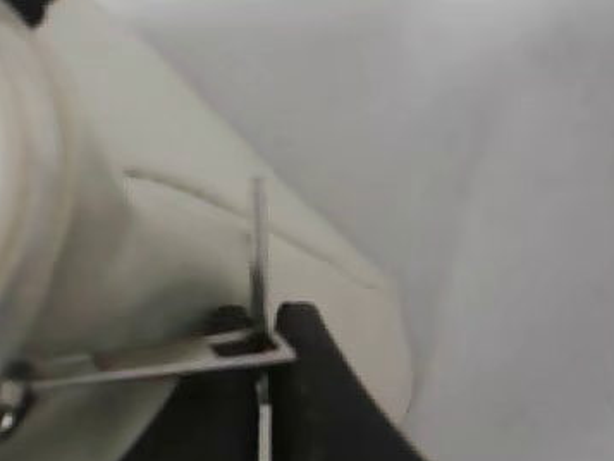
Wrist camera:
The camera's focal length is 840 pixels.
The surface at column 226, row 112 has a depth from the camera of 22.6 centimeters.
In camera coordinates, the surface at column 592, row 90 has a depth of 18.4 centimeters.
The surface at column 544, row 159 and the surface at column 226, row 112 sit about 8.5 centimeters from each other.
